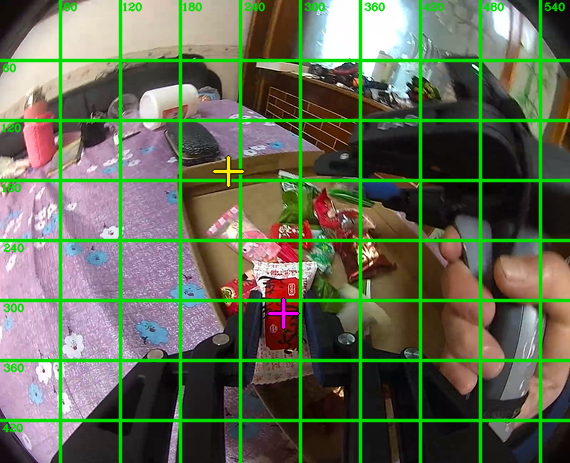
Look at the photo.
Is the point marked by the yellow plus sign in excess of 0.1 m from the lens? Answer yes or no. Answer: Yes
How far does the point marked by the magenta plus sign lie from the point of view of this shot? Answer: About 0.112 m
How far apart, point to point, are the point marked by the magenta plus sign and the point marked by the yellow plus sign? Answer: About 0.182 m
